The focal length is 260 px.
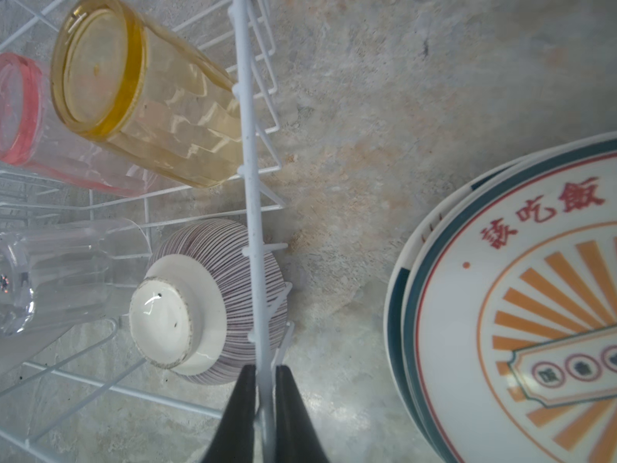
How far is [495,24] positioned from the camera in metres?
0.168

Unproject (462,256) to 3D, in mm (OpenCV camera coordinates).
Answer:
(75, 12, 144)

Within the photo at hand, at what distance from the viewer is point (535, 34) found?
16.3cm

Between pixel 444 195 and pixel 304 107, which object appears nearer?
pixel 444 195

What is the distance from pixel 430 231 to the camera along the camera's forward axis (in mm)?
156

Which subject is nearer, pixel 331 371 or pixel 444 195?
pixel 444 195

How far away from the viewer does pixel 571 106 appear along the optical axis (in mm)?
158

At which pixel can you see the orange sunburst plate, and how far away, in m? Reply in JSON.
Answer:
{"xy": [555, 320], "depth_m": 0.140}

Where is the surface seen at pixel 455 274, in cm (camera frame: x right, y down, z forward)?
(7.2, 2.0, 14.5)

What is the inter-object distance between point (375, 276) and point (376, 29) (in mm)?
156

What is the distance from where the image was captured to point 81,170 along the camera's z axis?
166 millimetres

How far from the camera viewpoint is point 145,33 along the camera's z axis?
10.3 centimetres

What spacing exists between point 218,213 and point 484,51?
20.4 centimetres

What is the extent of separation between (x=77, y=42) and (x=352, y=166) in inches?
6.64

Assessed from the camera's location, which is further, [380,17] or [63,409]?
[63,409]

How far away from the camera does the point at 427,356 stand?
148 mm

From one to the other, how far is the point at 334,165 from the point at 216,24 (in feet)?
0.541

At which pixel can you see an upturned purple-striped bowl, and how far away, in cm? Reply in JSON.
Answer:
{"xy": [203, 305], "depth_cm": 13.1}

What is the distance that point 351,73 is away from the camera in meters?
0.189
